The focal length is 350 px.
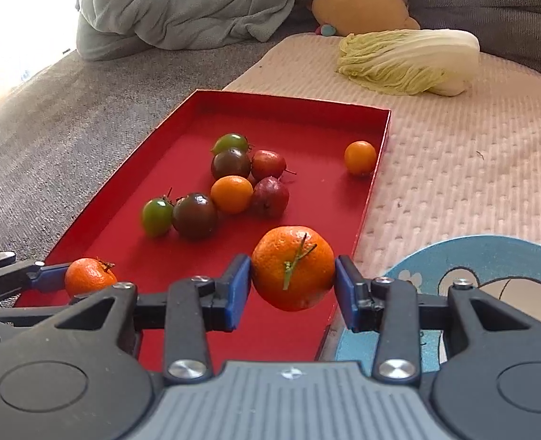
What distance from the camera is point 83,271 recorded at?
0.217m

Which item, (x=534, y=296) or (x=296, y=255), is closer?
(x=296, y=255)

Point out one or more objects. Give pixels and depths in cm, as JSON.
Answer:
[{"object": "cartoon animal", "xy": [535, 302], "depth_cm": 20.0}]

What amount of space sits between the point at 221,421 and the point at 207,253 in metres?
0.252

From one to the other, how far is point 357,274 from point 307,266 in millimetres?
20

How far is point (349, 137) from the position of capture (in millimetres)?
362

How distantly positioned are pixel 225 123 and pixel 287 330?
0.266 meters

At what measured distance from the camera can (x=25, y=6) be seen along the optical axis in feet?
4.114

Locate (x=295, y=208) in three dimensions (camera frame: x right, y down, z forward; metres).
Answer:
(0.022, -0.010, 0.313)

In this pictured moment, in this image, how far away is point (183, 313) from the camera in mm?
82

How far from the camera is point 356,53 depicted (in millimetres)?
423

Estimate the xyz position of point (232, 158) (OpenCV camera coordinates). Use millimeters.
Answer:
(-35, -55, 321)

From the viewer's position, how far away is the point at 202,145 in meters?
0.391

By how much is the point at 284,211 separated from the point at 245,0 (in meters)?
0.500

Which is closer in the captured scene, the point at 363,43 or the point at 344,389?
the point at 344,389

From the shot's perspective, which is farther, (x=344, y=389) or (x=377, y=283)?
(x=377, y=283)

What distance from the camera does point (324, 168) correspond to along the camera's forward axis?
34.0 cm

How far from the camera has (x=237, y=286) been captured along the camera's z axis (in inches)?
4.53
